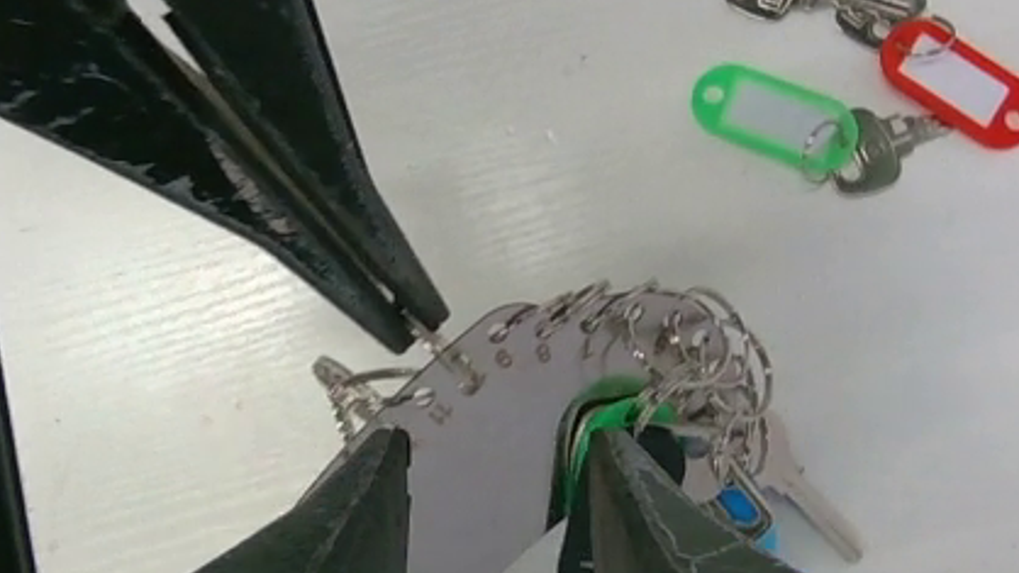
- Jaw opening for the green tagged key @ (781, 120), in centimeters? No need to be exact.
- Side to side, the width of the green tagged key @ (781, 120) is about 2 cm.
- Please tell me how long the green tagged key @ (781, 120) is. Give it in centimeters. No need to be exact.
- At its longest, the green tagged key @ (781, 120) measures roughly 5 cm.
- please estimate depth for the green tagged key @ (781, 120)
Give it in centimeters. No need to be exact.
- Measured from the camera, the green tagged key @ (781, 120) is 27 cm away.
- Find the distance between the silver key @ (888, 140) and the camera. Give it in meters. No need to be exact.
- The camera sees the silver key @ (888, 140) at a depth of 0.27 m.
